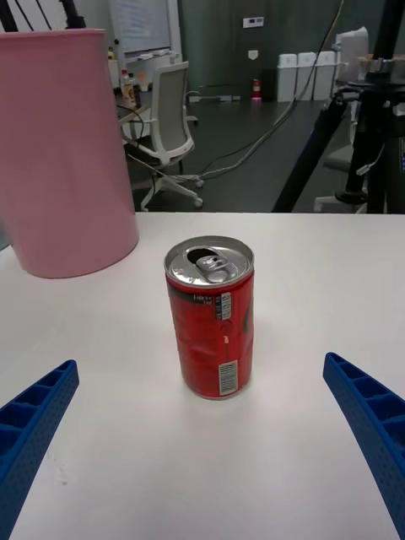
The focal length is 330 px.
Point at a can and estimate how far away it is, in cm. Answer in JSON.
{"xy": [210, 316], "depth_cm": 18.5}
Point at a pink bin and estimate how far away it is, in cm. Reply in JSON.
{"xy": [65, 153], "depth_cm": 29.8}
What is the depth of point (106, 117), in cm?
31.8
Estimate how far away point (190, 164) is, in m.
3.38
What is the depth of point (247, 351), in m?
0.22
